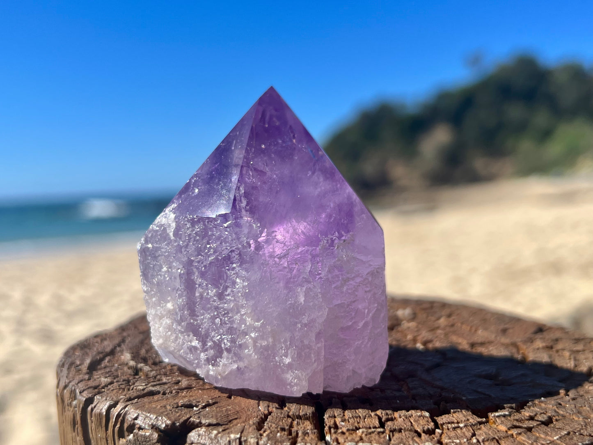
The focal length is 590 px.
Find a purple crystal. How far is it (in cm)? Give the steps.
Location: (269, 266)
Opposite edges: (240, 121), (294, 394)
Size in pixels = √((294 - 240)² + (394 - 121)²) = 278 px
True size ≈ 9.0 cm
Depth = focal length · true size / size in pixels = 590 · 9.0 / 278 = 19.1 cm
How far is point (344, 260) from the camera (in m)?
0.188
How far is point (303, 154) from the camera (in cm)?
19.3
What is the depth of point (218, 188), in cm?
19.2
